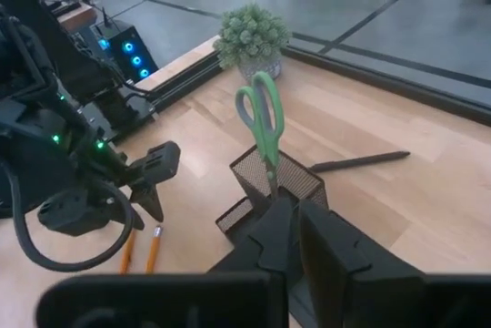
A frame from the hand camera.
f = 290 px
Aligning the TCP with the pencil seen at (x=155, y=250) requires a shift to the left.
The gripper's vertical error to the pencil seen at (x=155, y=250), expressed in its own frame, is 206 mm down.
Seen from the camera, the pencil seen at (x=155, y=250) lies at a depth of 414 mm.
